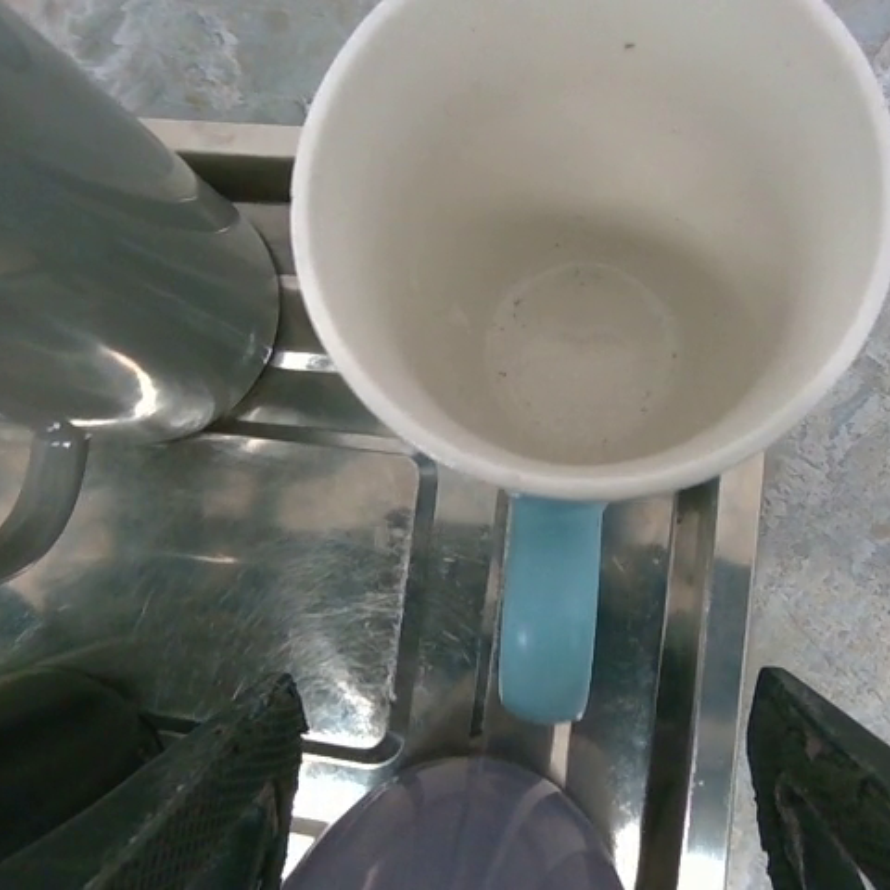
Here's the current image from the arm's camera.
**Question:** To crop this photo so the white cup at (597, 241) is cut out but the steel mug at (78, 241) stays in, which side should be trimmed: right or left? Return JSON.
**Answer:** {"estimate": "right"}

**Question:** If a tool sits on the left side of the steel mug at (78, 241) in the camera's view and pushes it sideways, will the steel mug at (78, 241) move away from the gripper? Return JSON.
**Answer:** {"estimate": "no"}

